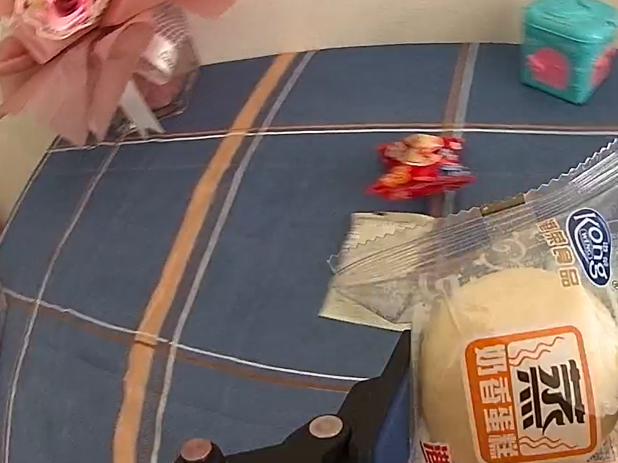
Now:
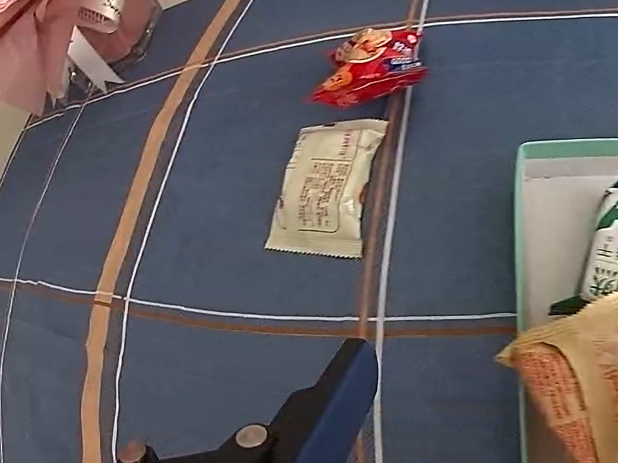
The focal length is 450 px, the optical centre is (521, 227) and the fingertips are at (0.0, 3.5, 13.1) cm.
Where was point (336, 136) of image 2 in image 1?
[388, 226]
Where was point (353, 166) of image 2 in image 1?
[404, 253]
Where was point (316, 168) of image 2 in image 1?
[370, 251]
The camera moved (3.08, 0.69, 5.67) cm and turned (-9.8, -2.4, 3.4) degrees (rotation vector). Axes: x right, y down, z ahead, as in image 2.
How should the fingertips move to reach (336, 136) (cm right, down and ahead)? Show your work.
Match in image 1: (388, 226)
Lens distortion: too large to triangulate
Estimated depth ≈ 25.2 cm
Right of the camera ≈ -11.2 cm
Down from the camera ≈ -5.5 cm
From the fingertips = (right, down, depth) - fingertips = (-11.2, -5.5, 25.2) - (0.0, 3.5, 13.1) = (-11.2, -9.0, 12.1) cm
Is that point where the fingertips would close? no
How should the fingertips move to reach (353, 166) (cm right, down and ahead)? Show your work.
Match in image 1: (404, 253)
Lens distortion: too large to triangulate
Estimated depth ≈ 24.4 cm
Right of the camera ≈ -9.7 cm
Down from the camera ≈ -3.5 cm
From the fingertips = (right, down, depth) - fingertips = (-9.7, -3.5, 24.4) - (0.0, 3.5, 13.1) = (-9.7, -7.0, 11.3) cm
Is that point where the fingertips would close? no
